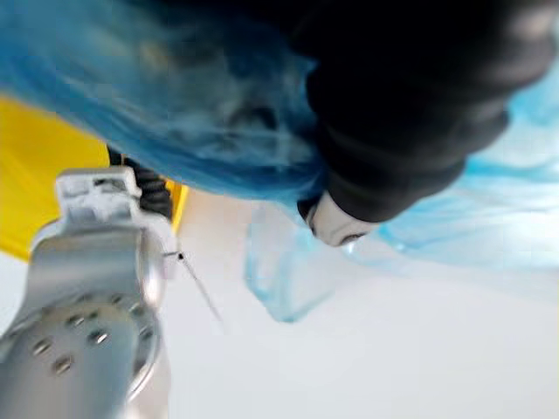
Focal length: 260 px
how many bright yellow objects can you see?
There is one bright yellow object.
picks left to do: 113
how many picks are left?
There are 113 picks left.
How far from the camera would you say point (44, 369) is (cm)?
8.5
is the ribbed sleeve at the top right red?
No, it's black.
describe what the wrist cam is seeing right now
A silver metal gripper part with small round dimples is at the lower left, and a black ribbed part with a pale tip comes in from the upper right. Crinkly translucent blue plastic stretches across the top and right over a white surface. Something bright yellow sits at the left edge.
